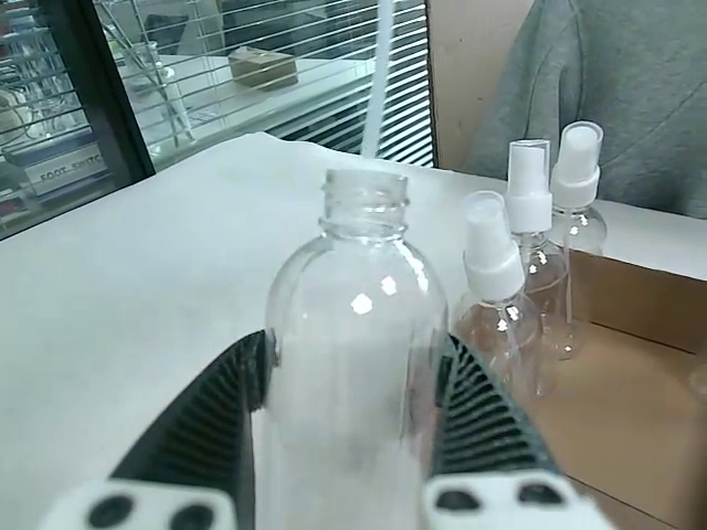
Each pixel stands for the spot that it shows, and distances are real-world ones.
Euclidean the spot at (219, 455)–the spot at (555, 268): 206mm
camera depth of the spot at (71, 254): 510mm
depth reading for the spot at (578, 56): 437mm
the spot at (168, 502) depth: 71mm
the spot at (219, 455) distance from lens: 87mm
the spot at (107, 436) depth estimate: 312mm
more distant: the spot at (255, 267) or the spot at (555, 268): the spot at (255, 267)
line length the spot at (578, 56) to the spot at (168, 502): 477mm
